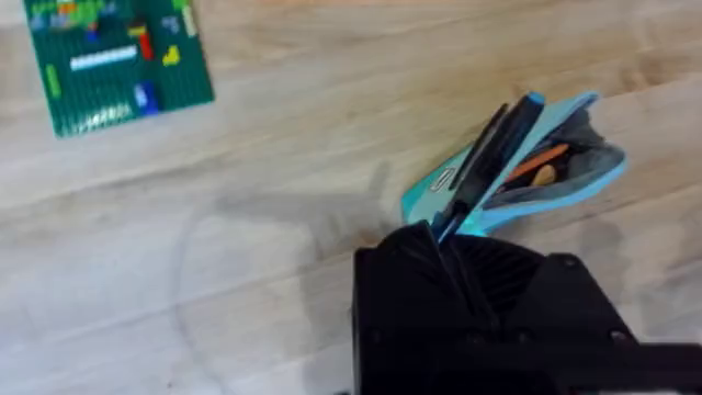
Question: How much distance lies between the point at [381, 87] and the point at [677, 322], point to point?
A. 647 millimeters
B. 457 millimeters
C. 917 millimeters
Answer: B

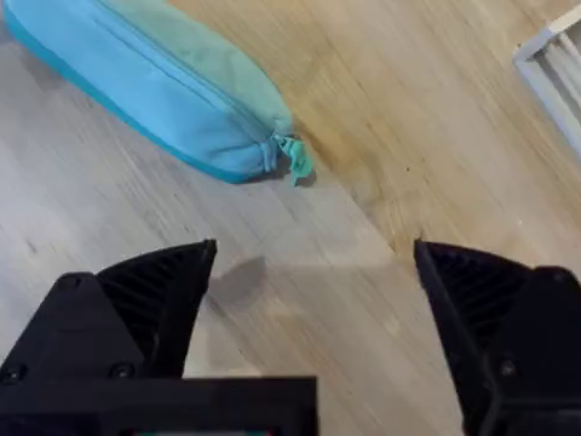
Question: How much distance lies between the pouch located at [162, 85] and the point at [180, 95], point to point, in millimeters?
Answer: 12 millimeters

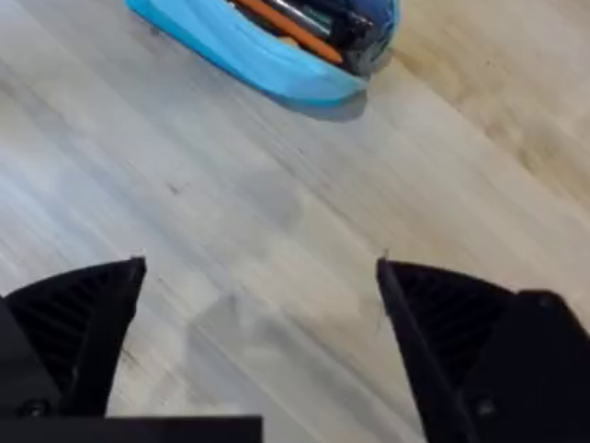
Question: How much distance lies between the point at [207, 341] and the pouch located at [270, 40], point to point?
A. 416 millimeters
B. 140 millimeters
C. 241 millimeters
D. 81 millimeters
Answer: C

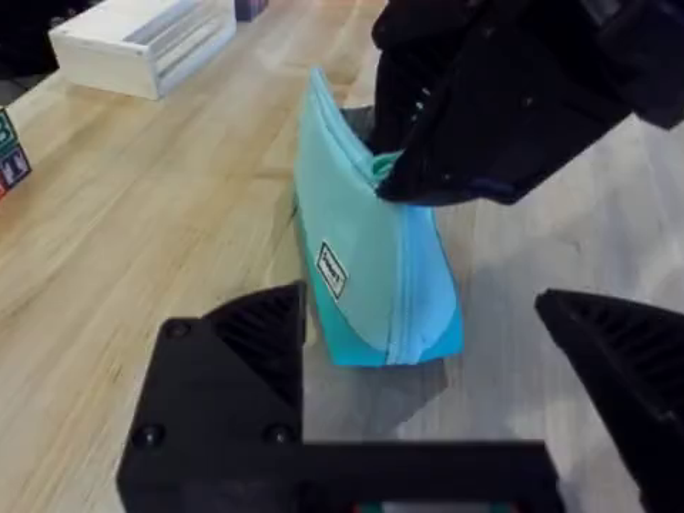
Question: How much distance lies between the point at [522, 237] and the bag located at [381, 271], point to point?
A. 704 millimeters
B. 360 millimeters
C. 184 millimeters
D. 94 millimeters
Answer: C

